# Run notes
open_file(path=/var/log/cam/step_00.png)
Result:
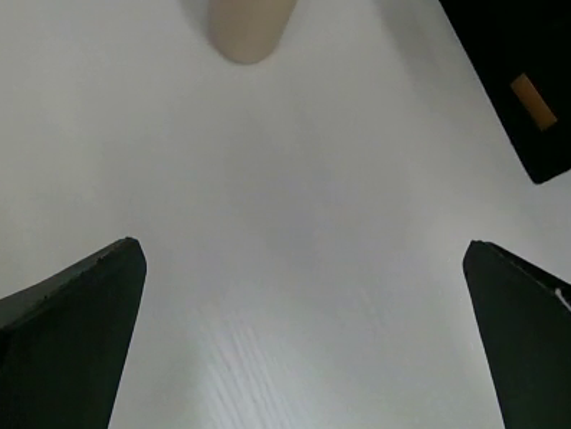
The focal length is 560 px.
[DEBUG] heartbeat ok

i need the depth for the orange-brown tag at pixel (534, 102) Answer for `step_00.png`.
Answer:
Roughly 47.2 centimeters
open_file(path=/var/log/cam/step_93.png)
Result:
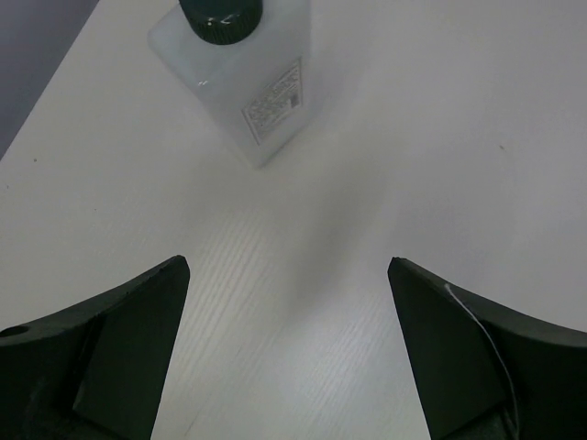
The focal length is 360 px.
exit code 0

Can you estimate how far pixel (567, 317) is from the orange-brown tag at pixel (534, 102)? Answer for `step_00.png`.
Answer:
Roughly 43.0 centimeters
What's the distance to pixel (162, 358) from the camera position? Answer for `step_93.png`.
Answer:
Roughly 12.2 centimeters
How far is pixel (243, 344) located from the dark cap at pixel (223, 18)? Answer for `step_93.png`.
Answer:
Roughly 25.2 centimeters
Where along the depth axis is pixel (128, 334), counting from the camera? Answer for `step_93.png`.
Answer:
Roughly 9.6 centimeters
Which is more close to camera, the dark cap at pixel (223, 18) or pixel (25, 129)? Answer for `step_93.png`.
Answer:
The dark cap at pixel (223, 18)
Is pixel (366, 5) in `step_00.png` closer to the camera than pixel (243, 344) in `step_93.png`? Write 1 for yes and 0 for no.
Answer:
0
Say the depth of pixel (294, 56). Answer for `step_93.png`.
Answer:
Roughly 19.2 centimeters
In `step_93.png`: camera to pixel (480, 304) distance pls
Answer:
Roughly 9.6 centimeters
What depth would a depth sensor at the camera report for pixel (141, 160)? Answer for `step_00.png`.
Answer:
Roughly 40.1 centimeters
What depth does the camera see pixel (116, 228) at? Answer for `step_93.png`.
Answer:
Roughly 32.4 centimeters
